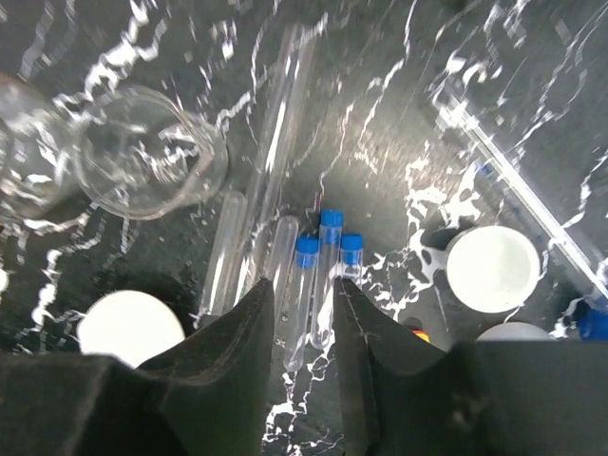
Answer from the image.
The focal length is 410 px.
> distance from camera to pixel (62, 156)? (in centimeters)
23.1
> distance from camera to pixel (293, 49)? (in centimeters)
23.9
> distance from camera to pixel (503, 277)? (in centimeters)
21.0
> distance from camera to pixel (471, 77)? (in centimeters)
23.3
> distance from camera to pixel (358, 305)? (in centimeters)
10.9
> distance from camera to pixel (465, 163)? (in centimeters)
23.9
